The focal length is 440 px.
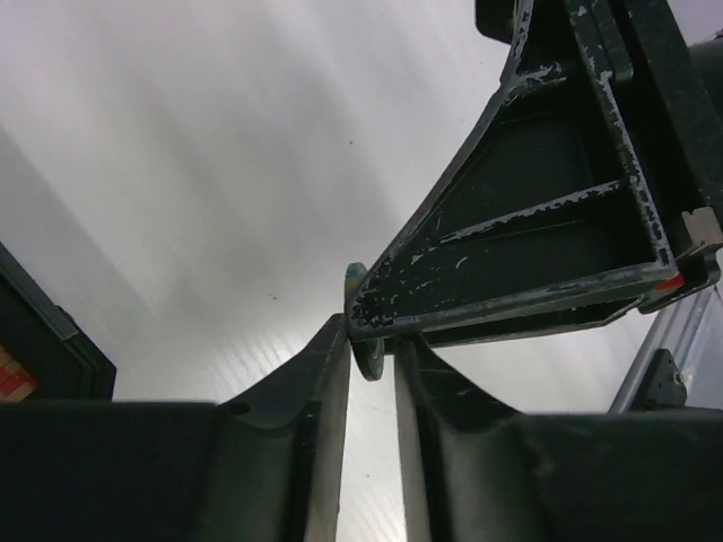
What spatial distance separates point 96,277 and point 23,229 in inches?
1.22

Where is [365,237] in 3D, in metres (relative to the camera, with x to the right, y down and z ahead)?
(-0.001, -0.021, 0.269)

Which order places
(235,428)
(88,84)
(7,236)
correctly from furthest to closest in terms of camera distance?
(88,84), (7,236), (235,428)

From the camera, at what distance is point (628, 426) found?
3.3 cm

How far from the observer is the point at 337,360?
0.341ft

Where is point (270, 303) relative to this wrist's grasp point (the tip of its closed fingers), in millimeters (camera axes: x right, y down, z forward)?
(-51, -3, 79)

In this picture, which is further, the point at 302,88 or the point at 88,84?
the point at 302,88

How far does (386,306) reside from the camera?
12.6 cm

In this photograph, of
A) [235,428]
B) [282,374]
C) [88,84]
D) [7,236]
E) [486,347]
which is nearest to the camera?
[235,428]

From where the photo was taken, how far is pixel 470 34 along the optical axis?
35.8cm

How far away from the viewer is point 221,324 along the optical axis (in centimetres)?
21.2

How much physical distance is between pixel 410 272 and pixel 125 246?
0.135 m

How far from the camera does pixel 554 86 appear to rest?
4.67 inches

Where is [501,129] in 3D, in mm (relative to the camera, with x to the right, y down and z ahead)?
(39, -41, 127)

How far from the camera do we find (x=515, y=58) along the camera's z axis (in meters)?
0.123

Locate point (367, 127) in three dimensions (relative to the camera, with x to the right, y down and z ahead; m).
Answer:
(0.000, -0.092, 0.281)

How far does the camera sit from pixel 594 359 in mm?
412

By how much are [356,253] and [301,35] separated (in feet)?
0.437

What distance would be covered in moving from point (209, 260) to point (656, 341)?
1.631 feet

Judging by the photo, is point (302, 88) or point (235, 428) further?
point (302, 88)

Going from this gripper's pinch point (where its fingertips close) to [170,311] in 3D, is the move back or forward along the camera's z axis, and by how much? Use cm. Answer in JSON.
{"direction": "forward", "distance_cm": 5.0}

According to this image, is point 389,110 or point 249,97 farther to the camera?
point 389,110

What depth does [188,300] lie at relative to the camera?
0.669 ft

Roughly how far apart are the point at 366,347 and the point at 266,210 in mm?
125

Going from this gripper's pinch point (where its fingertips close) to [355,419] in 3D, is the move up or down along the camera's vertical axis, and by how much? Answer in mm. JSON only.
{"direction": "down", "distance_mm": 64}

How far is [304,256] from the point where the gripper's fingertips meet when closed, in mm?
104

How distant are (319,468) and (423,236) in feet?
0.260
